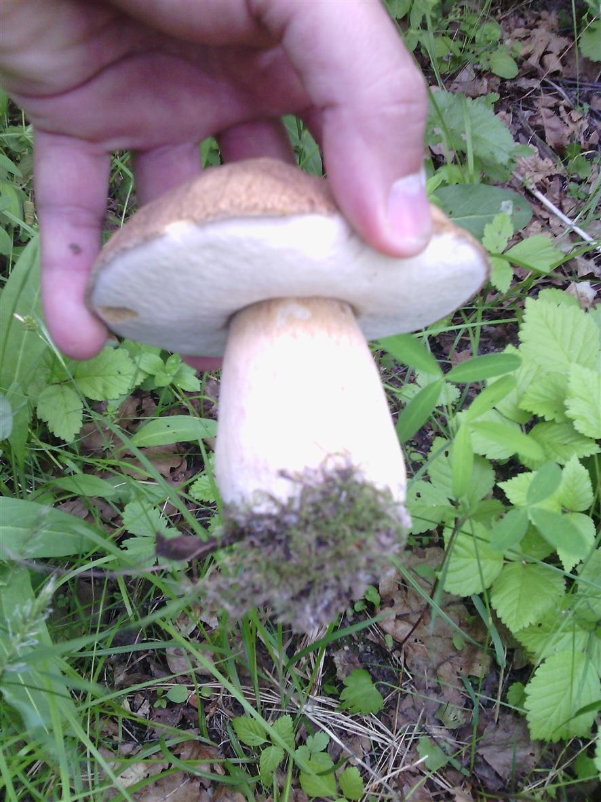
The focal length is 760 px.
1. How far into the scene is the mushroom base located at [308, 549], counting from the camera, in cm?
roughly 18 centimeters
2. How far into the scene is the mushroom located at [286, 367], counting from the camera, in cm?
roughly 19 centimeters
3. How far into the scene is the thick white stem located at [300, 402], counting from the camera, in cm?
roughly 19 centimeters
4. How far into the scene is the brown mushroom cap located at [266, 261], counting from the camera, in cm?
roughly 17 centimeters
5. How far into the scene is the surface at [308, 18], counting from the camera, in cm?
roughly 20 centimeters
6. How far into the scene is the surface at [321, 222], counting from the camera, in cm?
roughly 16 centimeters
